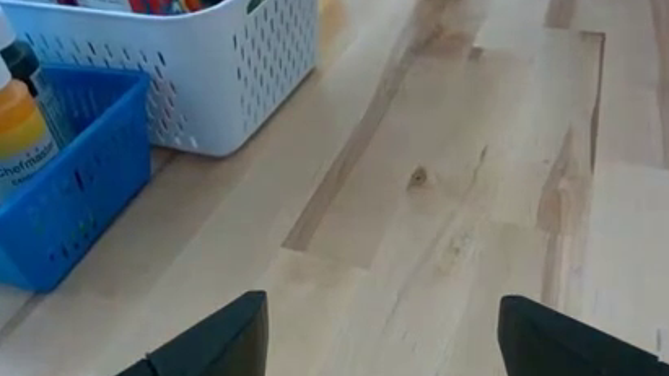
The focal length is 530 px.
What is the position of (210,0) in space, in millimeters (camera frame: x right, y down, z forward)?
(-72, -108, 313)

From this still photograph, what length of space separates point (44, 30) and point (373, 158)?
18.0cm

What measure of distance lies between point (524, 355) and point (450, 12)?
38.6 centimetres

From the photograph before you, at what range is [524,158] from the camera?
0.282 m

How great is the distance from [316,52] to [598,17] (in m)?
0.220

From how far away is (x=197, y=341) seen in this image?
0.080 metres

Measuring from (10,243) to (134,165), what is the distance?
0.077 meters

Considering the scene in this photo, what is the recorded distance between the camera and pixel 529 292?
0.704 feet

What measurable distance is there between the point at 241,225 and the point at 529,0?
1.057 feet

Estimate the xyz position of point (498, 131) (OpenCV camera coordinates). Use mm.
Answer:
(94, -32, 303)

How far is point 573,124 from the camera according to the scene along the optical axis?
0.993 ft

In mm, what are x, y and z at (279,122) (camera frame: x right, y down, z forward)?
(-34, -39, 326)

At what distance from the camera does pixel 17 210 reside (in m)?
0.199

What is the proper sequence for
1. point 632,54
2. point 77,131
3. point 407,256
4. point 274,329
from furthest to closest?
point 632,54, point 77,131, point 407,256, point 274,329

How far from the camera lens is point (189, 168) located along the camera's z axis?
29.6 cm

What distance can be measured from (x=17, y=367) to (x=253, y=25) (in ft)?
0.622

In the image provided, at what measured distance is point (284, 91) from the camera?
33.5 cm

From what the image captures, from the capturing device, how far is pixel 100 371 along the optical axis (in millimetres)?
200

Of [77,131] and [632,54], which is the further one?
[632,54]

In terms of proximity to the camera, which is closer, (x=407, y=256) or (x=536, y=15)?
(x=407, y=256)

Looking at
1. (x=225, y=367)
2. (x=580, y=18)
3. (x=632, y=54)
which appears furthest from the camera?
(x=580, y=18)

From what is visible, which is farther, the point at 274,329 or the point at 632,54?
the point at 632,54

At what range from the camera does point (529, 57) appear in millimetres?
365
